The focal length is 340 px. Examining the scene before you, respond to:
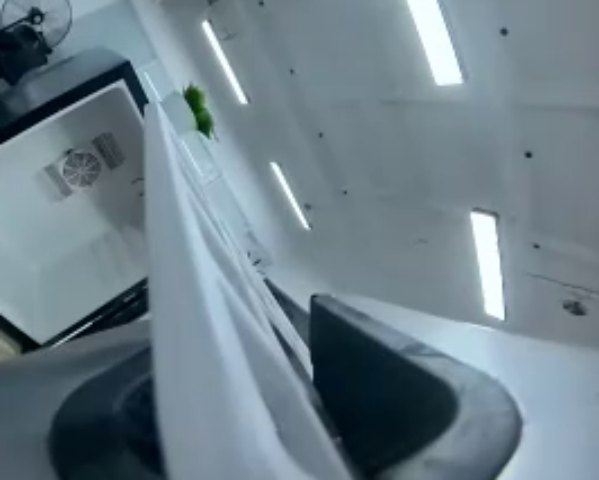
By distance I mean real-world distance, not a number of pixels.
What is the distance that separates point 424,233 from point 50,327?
435.1cm

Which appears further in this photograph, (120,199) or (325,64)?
(325,64)

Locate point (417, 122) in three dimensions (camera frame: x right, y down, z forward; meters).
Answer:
(1.232, -1.145, 3.241)

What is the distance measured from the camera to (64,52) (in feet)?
11.184

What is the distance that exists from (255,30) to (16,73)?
330.1 centimetres

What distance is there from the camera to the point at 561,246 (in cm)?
285.7

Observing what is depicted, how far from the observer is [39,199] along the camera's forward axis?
635mm

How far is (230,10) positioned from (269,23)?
86.6cm

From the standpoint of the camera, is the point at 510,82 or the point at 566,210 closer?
the point at 510,82

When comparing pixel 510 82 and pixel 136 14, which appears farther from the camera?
pixel 136 14

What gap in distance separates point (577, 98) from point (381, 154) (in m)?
2.368

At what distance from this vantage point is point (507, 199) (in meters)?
3.036

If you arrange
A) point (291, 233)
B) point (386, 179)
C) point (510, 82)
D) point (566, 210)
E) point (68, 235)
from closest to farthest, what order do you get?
point (68, 235) < point (510, 82) < point (566, 210) < point (386, 179) < point (291, 233)

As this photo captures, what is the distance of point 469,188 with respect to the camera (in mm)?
3322

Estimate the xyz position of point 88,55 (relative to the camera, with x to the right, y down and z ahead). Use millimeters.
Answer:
(-426, -348, 534)

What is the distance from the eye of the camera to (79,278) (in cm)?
69.0

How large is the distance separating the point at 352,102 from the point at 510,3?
7.209ft

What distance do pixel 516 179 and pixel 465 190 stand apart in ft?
2.099

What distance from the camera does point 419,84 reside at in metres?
2.881

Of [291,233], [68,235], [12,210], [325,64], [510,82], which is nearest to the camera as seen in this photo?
[12,210]

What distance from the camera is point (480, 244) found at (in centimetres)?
247.8

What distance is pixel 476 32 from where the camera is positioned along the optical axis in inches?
83.42

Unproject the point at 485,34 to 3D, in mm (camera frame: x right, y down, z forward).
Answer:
(1455, -1452, 2081)
